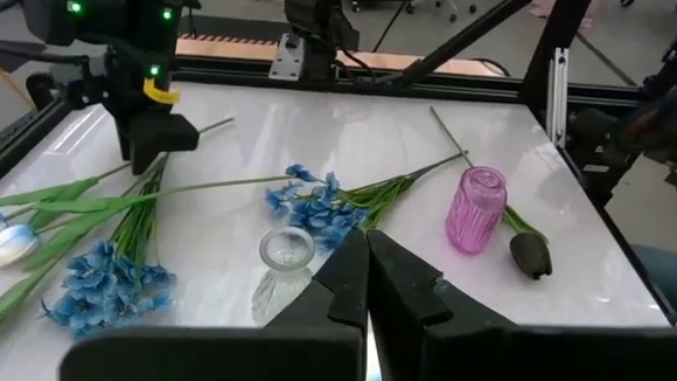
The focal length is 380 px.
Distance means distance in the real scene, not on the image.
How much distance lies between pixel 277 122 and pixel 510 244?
35.8 cm

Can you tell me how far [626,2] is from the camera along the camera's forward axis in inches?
165.21

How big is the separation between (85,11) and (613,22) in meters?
4.680

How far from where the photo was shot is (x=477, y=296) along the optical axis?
1.211 ft

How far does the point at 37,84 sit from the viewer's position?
56.5cm

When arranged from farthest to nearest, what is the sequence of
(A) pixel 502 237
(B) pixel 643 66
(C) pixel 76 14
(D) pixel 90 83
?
1. (B) pixel 643 66
2. (A) pixel 502 237
3. (D) pixel 90 83
4. (C) pixel 76 14

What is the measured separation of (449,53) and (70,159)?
0.566 metres

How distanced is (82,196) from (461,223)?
426 mm

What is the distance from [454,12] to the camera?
3.581 m

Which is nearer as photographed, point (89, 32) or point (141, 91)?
point (89, 32)

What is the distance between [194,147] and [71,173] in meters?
0.186

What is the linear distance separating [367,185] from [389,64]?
329 mm

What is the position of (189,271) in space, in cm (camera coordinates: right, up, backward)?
(-14.7, -8.0, -36.8)

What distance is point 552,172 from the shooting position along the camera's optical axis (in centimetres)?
51.7

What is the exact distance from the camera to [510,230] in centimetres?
43.2

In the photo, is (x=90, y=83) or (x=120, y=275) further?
(x=90, y=83)

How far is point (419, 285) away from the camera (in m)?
0.072

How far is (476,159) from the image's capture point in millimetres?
530

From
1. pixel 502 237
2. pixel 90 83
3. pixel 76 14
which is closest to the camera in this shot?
pixel 76 14

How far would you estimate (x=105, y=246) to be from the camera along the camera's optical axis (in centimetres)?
31.1

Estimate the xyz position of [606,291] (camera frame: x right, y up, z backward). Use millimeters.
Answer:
(267, -101, -381)

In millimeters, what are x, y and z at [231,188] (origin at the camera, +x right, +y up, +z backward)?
(-130, 2, -457)

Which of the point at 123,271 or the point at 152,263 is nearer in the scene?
the point at 123,271
